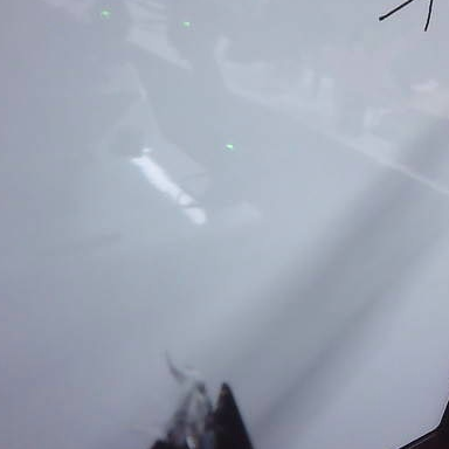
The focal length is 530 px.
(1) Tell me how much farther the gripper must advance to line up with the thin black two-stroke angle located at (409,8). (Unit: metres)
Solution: 0.319 m.
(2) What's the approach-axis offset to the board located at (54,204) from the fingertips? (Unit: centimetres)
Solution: 17.1 cm.
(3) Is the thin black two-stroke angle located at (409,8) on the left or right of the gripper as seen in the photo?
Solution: Right.
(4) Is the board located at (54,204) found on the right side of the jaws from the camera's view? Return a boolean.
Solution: False
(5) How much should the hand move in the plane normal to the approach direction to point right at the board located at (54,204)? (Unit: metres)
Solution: Left: 0.099 m / down: 0.059 m.
